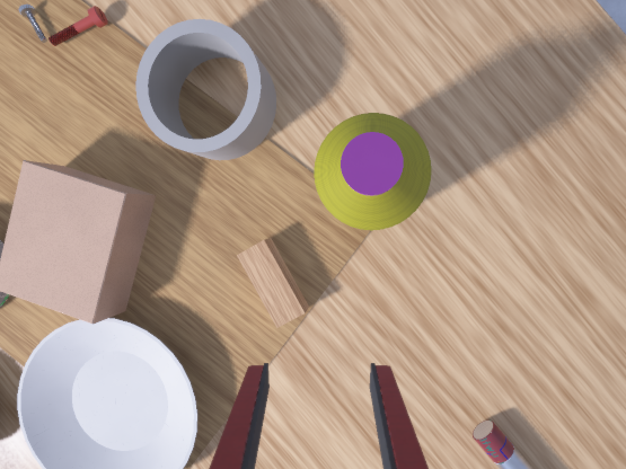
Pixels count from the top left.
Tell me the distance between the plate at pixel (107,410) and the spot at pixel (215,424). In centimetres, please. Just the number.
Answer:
10.1
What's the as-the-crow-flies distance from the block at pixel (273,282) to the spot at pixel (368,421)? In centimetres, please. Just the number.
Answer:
14.7
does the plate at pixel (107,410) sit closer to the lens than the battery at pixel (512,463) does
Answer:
Nope
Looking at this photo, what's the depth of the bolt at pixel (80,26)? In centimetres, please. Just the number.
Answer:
35.0
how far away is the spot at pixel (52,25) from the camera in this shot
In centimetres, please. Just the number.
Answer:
36.5
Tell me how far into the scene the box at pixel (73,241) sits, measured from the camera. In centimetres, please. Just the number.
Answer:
32.5
